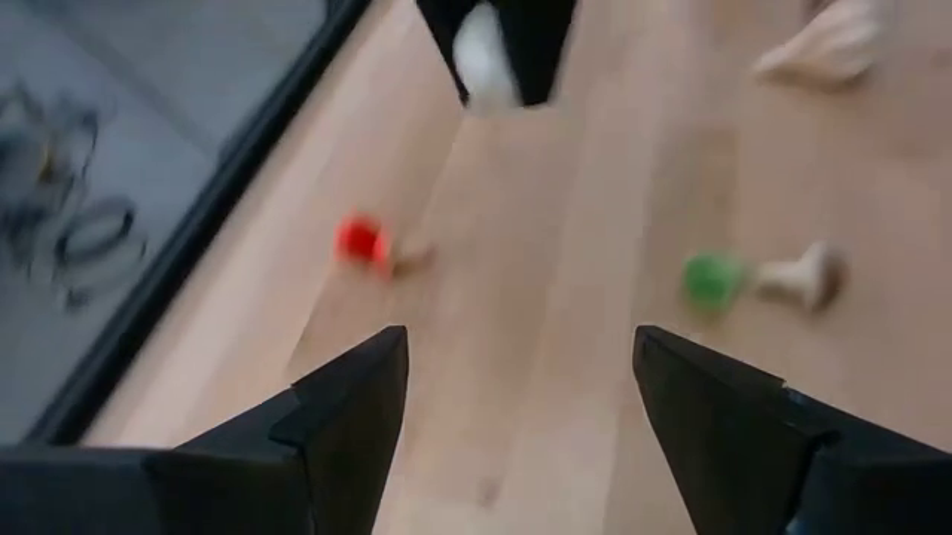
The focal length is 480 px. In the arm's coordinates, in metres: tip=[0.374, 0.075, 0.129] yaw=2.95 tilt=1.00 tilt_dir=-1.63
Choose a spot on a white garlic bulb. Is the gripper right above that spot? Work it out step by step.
White garlic bulb: at (830, 52)
Where the gripper would land: (566, 489)
Gap right in the picture ≈ 0.185 m
Gap up in the picture ≈ 0.224 m
Picture right, in the arm's axes = (cos(yaw), sin(yaw)) = (cos(2.95), sin(2.95)) = (-0.982, 0.190)
Picture up, in the arm's axes = (-sin(yaw), cos(yaw)) = (-0.190, -0.982)
Move = gap right * picture right + gap up * picture up = 0.185 * (-0.982, 0.190) + 0.224 * (-0.190, -0.982) = (-0.224, -0.185) m
New position = tip + move = (0.374, 0.075) + (-0.224, -0.185) = (0.150, -0.110) m
Length of the move = sqrt((-0.224)^2 + (-0.185)^2) = 0.291 m
Lined up (within 0.02 m)? 0.291 >= 0.02, so no
